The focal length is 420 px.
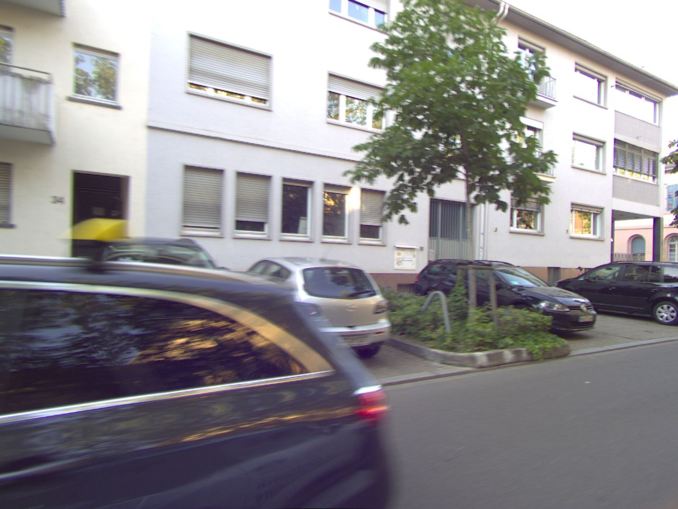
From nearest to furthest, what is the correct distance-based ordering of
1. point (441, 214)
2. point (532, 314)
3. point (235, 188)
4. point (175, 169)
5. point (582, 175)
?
point (532, 314)
point (175, 169)
point (235, 188)
point (441, 214)
point (582, 175)

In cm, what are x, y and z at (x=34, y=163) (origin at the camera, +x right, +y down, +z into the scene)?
(-658, -188, 877)

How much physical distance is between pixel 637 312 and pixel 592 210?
30.4 ft

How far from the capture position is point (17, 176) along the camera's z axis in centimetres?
863

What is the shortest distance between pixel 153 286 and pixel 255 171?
10288 mm

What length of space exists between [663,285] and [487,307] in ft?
22.5

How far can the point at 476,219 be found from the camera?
16144 mm

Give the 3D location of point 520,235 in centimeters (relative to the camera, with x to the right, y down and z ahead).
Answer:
(743, -76, 1740)

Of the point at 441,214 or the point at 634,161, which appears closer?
the point at 441,214

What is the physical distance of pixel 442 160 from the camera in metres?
7.48

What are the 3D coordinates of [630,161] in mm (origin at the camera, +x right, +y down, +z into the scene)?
(15251, -4673, 22451)

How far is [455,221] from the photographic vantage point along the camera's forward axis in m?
16.3

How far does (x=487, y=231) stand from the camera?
1638 cm

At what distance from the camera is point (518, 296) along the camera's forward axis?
29.3 ft

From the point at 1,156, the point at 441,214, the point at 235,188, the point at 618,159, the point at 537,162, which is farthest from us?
the point at 618,159

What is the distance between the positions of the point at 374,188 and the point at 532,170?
21.3ft

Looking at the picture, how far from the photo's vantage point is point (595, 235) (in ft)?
66.8

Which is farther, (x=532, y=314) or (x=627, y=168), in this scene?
(x=627, y=168)

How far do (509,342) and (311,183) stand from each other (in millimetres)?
7415

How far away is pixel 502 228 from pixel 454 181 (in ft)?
9.95

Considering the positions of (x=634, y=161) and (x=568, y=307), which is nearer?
(x=568, y=307)

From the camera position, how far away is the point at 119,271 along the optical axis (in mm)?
1417

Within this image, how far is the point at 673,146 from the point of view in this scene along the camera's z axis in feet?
49.8
